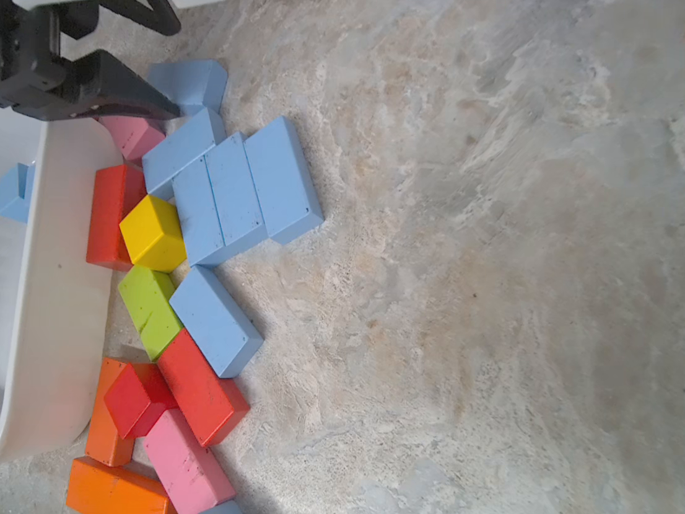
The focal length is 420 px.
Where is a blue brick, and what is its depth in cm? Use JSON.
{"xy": [228, 339], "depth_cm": 23.5}
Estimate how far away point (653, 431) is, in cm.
15.6
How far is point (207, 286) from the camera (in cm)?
24.8
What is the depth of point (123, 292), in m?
0.281
